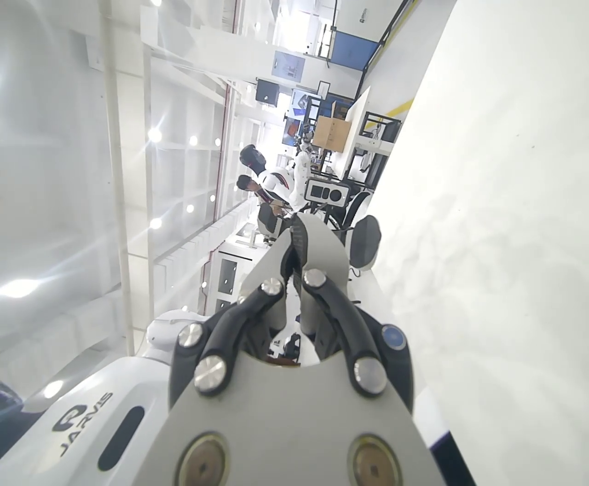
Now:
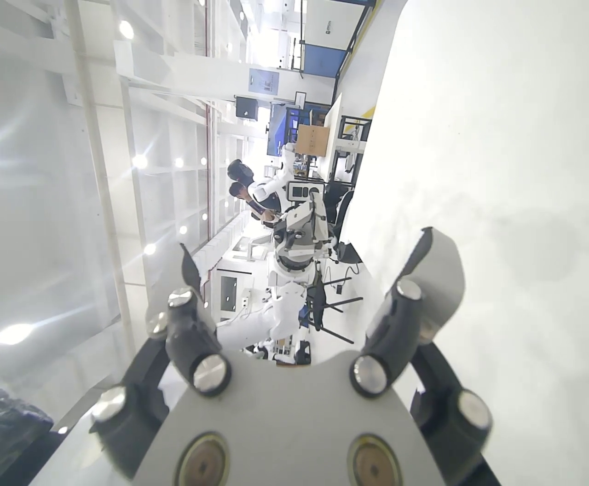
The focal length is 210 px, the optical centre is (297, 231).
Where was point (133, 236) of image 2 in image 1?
[141, 208]
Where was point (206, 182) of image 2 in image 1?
[218, 163]
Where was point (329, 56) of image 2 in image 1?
[360, 47]
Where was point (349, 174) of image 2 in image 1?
[363, 173]
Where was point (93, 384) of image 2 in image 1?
[89, 345]
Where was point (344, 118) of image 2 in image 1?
[368, 114]
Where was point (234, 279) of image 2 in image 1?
[235, 263]
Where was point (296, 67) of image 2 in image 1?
[323, 55]
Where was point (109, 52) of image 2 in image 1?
[135, 17]
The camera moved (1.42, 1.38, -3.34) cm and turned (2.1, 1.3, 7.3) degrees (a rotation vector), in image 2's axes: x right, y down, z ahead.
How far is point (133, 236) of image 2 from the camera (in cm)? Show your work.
Match in image 1: (141, 208)
Lens distortion: small
Without the rotation = (141, 208) rotated by (-2.1, -1.3, -7.3) degrees = (133, 236)
Disparity in x = 133 - 133 = 0 px, too small to triangulate
Estimated depth: about 336.0 cm
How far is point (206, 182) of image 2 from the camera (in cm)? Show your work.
Match in image 1: (218, 163)
Lens distortion: small
Without the rotation = (218, 163) rotated by (-2.1, -1.3, -7.3) degrees = (206, 182)
Disparity in x = 206 - 206 = 0 px, too small to triangulate
Estimated depth: about 532.7 cm
